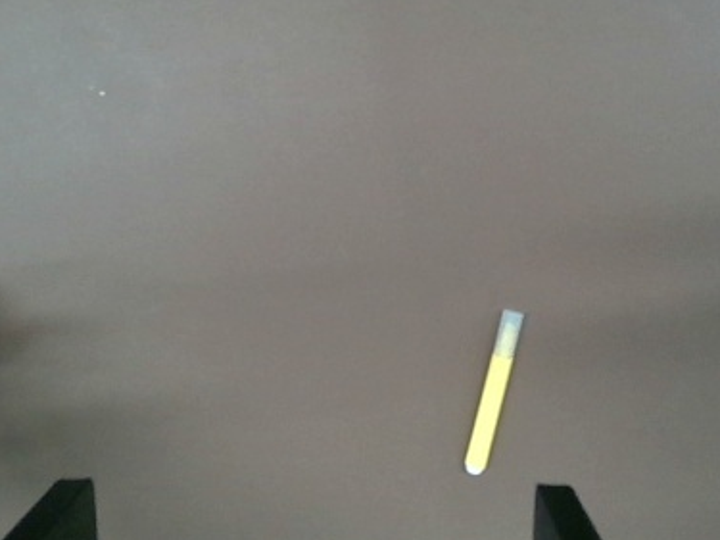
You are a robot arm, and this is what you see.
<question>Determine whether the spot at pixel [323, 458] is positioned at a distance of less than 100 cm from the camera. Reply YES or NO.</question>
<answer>YES</answer>
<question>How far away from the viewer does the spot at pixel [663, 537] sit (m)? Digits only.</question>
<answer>0.594</answer>
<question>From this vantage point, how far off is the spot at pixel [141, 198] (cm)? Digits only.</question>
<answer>57.0</answer>
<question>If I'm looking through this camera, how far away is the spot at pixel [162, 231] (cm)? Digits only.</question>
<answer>57.4</answer>
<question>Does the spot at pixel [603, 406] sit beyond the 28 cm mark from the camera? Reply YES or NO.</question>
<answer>YES</answer>
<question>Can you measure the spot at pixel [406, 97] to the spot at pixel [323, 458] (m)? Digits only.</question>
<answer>0.291</answer>
